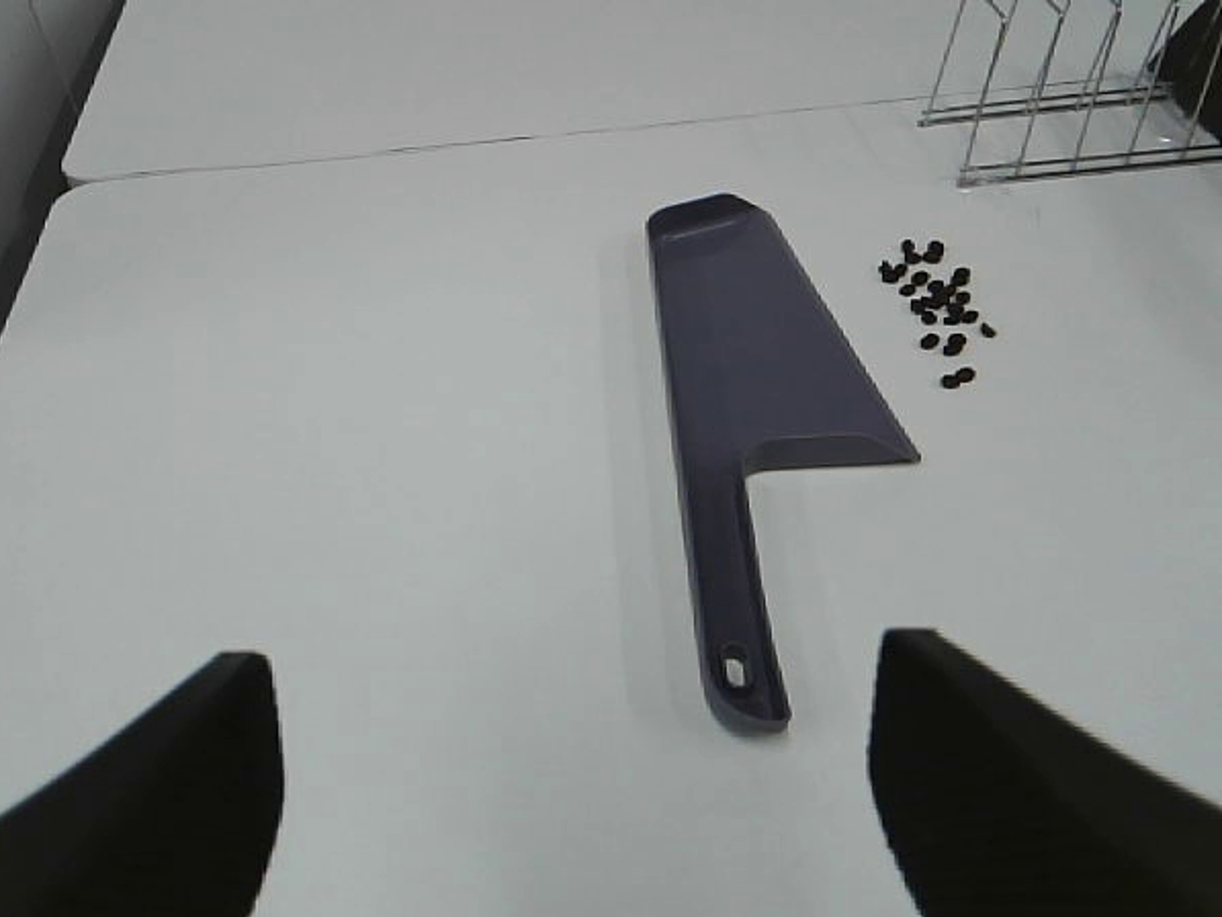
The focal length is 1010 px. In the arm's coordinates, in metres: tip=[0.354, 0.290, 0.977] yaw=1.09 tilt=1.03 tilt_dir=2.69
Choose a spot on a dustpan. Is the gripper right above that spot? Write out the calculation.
Dustpan: pixel (762, 389)
Where the gripper would land: below the image
Error right in the image ≈ 0.090 m
Error up in the image ≈ 0.271 m
Image right, in the arm's axes = (cos(yaw), sin(yaw)) = (cos(1.09), sin(1.09)) = (0.462, 0.887)
Image up, in the arm's axes = (-sin(yaw), cos(yaw)) = (-0.887, 0.462)
Move = error right · image right + error up · image up = 0.090 · (0.462, 0.887) + 0.271 · (-0.887, 0.462) = (-0.199, 0.205) m
Target = tip + move = (0.354, 0.290) + (-0.199, 0.205) = (0.155, 0.495) m
Length of the move = √((-0.199)² + 0.205²) = 0.286 m
Lined up (within 0.02 m)? 0.286 ≥ 0.02, so no
